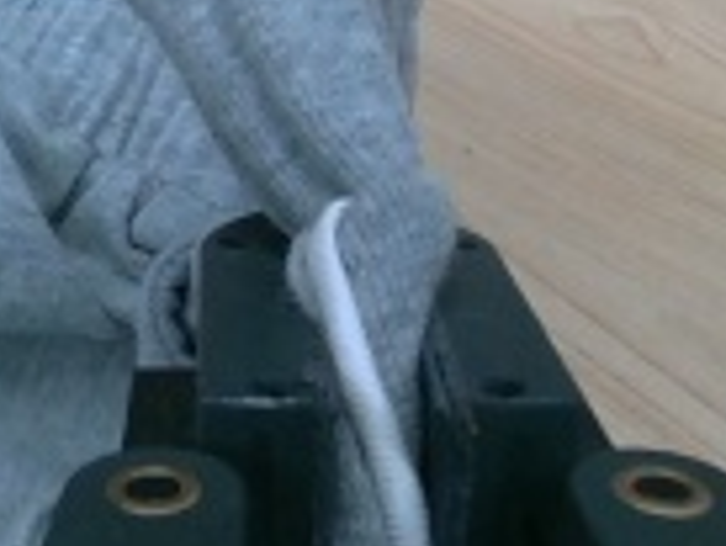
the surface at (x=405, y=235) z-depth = 96 mm.
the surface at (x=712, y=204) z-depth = 241 mm.
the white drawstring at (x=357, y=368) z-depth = 89 mm.
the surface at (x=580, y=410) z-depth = 81 mm.
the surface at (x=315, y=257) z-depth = 93 mm.
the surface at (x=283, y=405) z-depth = 80 mm.
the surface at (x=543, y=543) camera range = 80 mm.
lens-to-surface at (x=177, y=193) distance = 179 mm.
